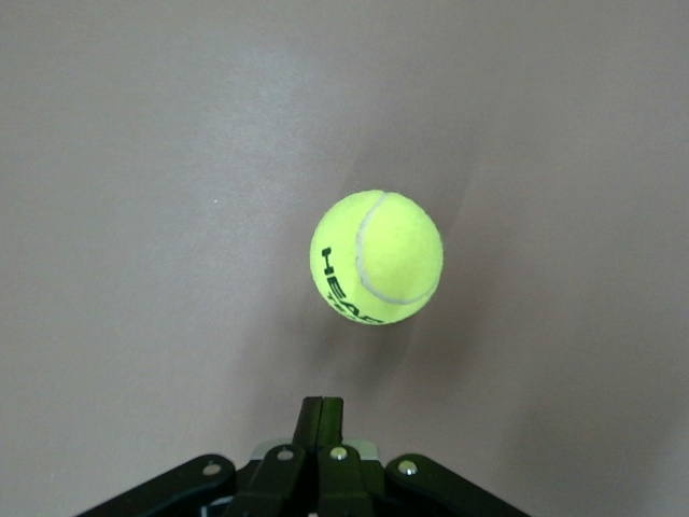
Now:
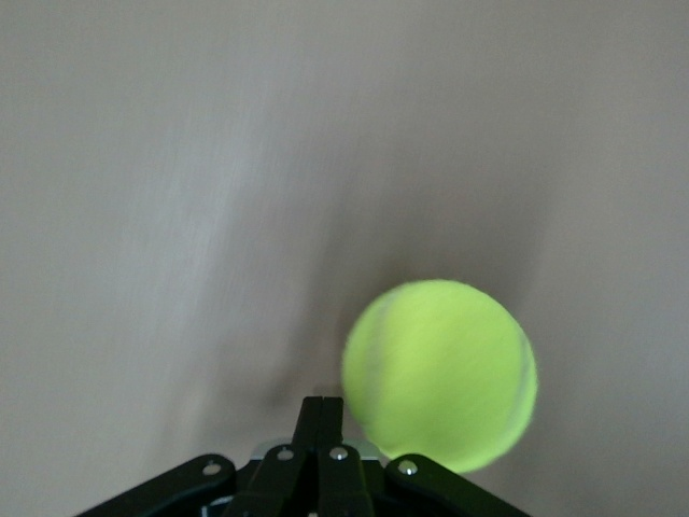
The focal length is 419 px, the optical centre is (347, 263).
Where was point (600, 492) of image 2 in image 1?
[662, 114]
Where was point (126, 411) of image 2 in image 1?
[271, 33]
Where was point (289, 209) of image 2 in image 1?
out of view
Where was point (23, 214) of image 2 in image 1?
out of view
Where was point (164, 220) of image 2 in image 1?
out of view
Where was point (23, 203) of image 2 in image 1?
out of view
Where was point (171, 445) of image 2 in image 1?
[308, 62]
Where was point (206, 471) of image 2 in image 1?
on the gripper
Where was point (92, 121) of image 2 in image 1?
out of view
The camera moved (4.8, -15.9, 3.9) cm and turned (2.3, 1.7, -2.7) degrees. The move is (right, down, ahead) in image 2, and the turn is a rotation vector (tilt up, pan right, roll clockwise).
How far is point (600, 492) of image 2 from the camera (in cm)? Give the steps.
Same point in image 1: (662, 114)
Lens distortion: small
Corrected for the turn = (662, 114) rotated by (-2.3, -1.7, 2.7) degrees = (645, 150)
Disparity in y = 150 − 492 = -342 px
Pixels from centre = 150 − 263 = -113 px
Depth = (focal length × move down − pixels from centre × move ahead) / disparity = (419 × (-15.9) − (-113) × 3.9) / (-342) = (-6662.1 − (-440.7)) / (-342) = -6221.4 / (-342) = 18.2 cm
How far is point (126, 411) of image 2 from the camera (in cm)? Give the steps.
Same point in image 1: (271, 33)
Lens distortion: small
Corrected for the turn = (271, 33) rotated by (-2.3, -1.7, 2.7) degrees = (270, 50)
Disparity in y = 50 − 411 = -361 px
Pixels from centre = 50 − 263 = -213 px
Depth = (focal length × move down − pixels from centre × move ahead) / disparity = (419 × (-15.9) − (-213) × 3.9) / (-361) = (-6662.1 − (-830.7)) / (-361) = -5831.4 / (-361) = 16.2 cm
